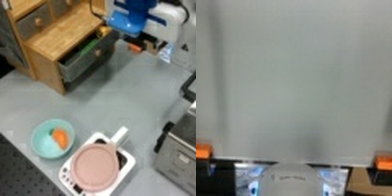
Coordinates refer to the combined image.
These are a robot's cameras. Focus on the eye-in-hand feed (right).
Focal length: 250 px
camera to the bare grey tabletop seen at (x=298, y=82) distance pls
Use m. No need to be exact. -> About 0.34m from the camera.
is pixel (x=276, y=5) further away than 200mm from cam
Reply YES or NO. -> YES
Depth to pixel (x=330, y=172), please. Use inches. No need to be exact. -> It's roughly 22in from the lens.
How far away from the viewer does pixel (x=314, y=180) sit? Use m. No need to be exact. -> That's 0.52m.
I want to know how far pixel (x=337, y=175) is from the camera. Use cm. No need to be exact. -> Around 57cm.
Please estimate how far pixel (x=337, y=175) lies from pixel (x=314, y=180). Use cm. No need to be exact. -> 7cm or so.
